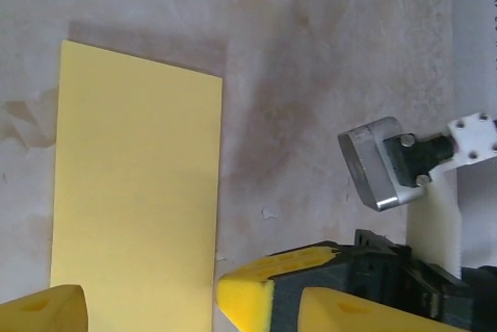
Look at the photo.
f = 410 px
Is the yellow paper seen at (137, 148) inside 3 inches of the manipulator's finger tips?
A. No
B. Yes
A.
